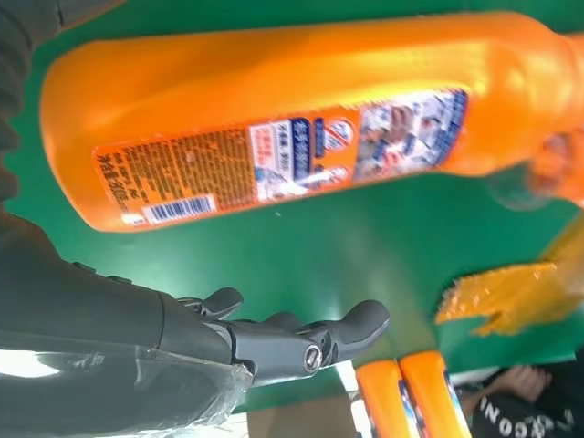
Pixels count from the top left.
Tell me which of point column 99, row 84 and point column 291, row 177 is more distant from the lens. point column 291, row 177
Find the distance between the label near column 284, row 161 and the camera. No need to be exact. 177 millimeters
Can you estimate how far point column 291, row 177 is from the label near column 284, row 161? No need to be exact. 10 millimeters
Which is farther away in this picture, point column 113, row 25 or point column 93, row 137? point column 113, row 25
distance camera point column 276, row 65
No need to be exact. 162 millimeters
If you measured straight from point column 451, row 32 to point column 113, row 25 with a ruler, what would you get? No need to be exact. 156 millimeters
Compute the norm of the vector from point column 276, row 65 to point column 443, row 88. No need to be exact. 75 millimeters
